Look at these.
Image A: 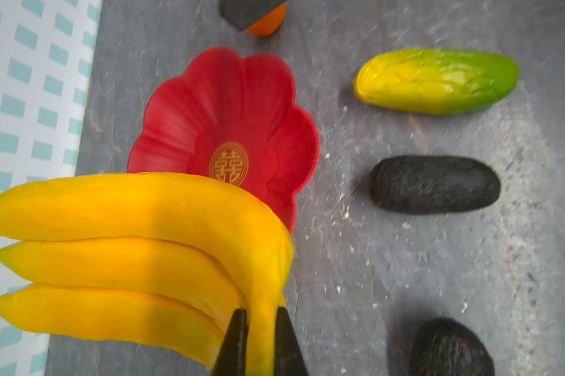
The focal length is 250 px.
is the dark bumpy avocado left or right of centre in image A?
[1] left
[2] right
2
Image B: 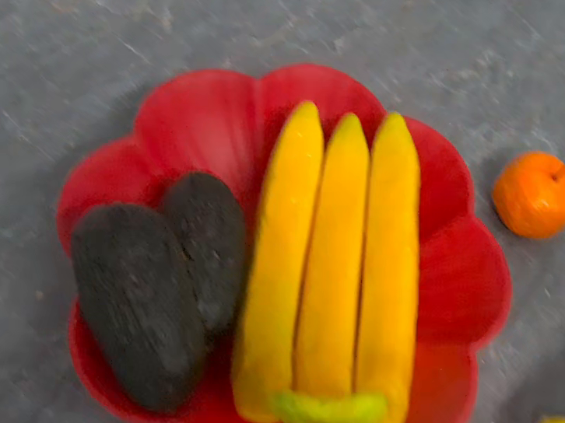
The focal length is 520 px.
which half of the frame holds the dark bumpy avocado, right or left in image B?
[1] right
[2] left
2
